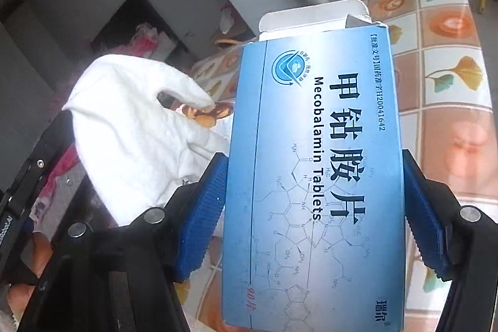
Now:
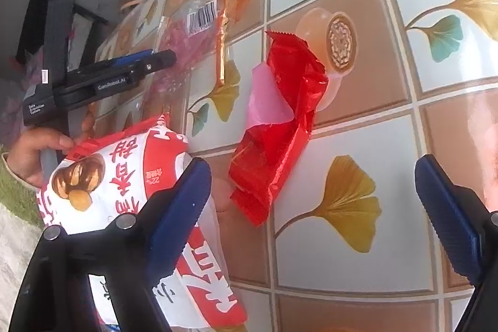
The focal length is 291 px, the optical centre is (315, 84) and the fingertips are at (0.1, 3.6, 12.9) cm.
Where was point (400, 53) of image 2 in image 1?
[419, 88]
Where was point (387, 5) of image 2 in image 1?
[419, 67]
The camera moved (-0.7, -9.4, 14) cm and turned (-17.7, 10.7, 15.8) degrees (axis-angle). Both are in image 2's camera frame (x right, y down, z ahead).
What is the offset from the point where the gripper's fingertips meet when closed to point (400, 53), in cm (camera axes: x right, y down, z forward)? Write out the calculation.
In image 1: (419, 88)
Lens distortion: small
With the camera's turn undone = (419, 88) rotated by (17.7, -10.7, -15.8) degrees = (350, -24)
Shift in y = -24 - 53 = -77 px
Pixels from centre = -24 - 84 = -108 px
Depth = (focal length · move down - pixels from centre · move ahead) / shift = (291 · (-9.4) - (-108) · 14) / (-77) = (-2735.4 - (-1512)) / (-77) = -1223.4 / (-77) = 15.9 cm
Right of the camera ≈ 4.8 cm
Down from the camera ≈ -1.8 cm
Offset = (right, down, depth) - fingertips = (4.8, -1.8, 15.9) - (0.1, 3.6, 12.9) = (4.7, -5.4, 3.0) cm
Would the fingertips close on that exact spot? no
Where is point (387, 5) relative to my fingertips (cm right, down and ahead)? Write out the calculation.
In image 1: (419, 67)
Lens distortion: small
With the camera's turn undone = (419, 67) rotated by (17.7, -10.7, -15.8) degrees = (346, -46)
Shift in y = -46 - 5 = -51 px
Pixels from centre = -46 - 84 = -130 px
Depth = (focal length · move down - pixels from centre · move ahead) / shift = (291 · (-9.4) - (-130) · 14) / (-51) = (-2735.4 - (-1820)) / (-51) = -915.4 / (-51) = 17.9 cm
Right of the camera ≈ 4.7 cm
Down from the camera ≈ -5.1 cm
Offset = (right, down, depth) - fingertips = (4.7, -5.1, 17.9) - (0.1, 3.6, 12.9) = (4.6, -8.7, 5.0) cm
Would the fingertips close on that exact spot? no
